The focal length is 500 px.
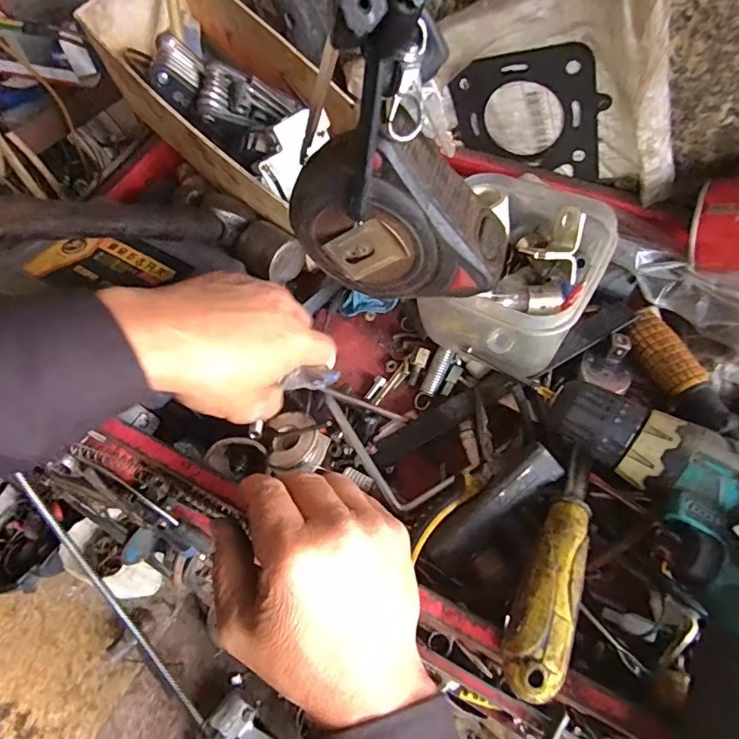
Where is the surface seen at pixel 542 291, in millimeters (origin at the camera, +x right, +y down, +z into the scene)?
(110, -50, 315)

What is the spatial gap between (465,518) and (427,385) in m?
0.110

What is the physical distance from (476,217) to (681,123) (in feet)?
0.831

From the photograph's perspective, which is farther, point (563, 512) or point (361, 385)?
point (361, 385)

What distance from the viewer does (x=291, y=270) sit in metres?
0.387

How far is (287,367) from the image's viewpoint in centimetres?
29.9

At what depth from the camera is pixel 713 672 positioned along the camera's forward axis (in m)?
0.218

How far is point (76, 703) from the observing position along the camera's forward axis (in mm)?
1197

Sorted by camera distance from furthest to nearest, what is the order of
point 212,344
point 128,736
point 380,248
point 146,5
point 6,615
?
point 6,615 → point 128,736 → point 146,5 → point 212,344 → point 380,248

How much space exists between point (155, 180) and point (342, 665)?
44.6 cm

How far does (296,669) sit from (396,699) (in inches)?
1.88

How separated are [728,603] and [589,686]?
0.254 ft

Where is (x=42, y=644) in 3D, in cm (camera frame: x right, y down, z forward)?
(-84.1, 70.7, 127.1)

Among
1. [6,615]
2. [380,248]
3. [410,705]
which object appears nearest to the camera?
[380,248]

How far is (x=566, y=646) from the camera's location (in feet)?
0.768

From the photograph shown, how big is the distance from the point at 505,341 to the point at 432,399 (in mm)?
75

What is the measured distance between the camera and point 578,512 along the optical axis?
27.9 cm

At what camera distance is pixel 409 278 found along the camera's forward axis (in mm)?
212

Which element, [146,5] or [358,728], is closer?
[358,728]

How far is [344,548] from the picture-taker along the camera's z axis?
0.743 feet

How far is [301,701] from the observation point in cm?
21.9

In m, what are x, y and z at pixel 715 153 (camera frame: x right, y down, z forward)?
(0.243, -0.152, 0.347)

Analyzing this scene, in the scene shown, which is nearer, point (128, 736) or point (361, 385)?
point (361, 385)
